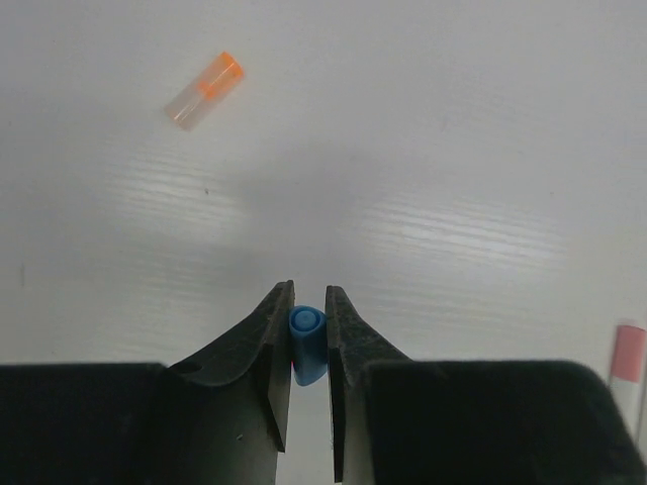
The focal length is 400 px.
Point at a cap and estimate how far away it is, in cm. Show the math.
Position in the image: (189, 106)
Endpoints: (175, 121), (235, 61)
Size in the image = √((235 - 175)² + (121 - 61)²) = 85 px
Physical size ≈ 3.9 cm
Distance from the camera = focal length × physical size / size in the image = 400 × 3.9 / 85 = 18.4 cm
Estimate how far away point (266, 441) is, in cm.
7.8
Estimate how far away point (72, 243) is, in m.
0.183
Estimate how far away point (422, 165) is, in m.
0.202
